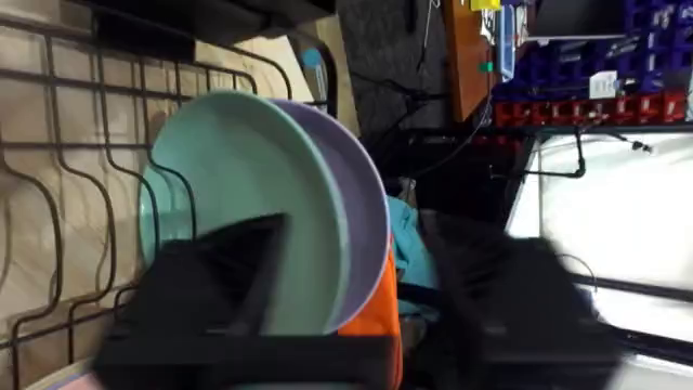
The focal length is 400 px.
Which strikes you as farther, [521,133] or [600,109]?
[600,109]

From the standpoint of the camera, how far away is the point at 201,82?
13.10 inches

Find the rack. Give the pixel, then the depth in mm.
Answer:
[65, 163], 250 mm

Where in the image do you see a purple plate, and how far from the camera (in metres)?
(363, 206), 0.278 metres

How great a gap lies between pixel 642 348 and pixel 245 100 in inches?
48.90

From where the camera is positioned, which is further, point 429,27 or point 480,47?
point 429,27

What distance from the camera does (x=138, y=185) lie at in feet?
0.952

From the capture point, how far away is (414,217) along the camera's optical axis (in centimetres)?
218.8

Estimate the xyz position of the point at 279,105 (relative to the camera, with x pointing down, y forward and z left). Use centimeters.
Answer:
(-5.9, 27.8, 5.0)

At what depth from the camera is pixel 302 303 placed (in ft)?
0.864

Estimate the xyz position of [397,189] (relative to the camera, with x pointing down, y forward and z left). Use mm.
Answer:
(-3, 2463, -289)

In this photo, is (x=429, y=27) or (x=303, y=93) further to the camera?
(x=429, y=27)

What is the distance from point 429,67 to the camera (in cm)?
335.7

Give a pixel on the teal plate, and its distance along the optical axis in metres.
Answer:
[233,195], 0.289 metres

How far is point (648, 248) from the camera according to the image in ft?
7.266

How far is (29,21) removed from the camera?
0.234m

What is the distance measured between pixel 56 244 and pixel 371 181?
0.203 meters

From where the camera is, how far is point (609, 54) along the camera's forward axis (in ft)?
10.521

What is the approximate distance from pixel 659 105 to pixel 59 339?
13.950ft

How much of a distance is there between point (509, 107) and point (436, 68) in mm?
1027
